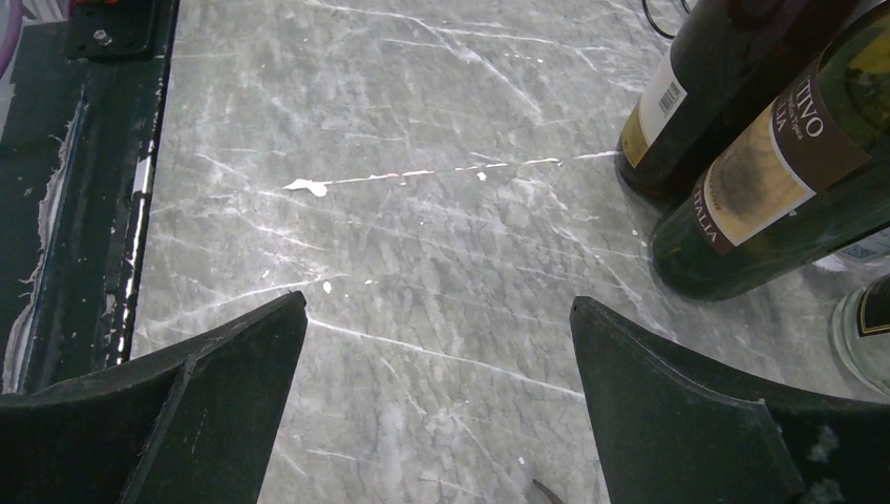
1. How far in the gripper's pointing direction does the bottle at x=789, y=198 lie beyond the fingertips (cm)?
The bottle at x=789, y=198: 6.3 cm.
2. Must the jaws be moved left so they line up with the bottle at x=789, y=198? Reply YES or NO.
NO
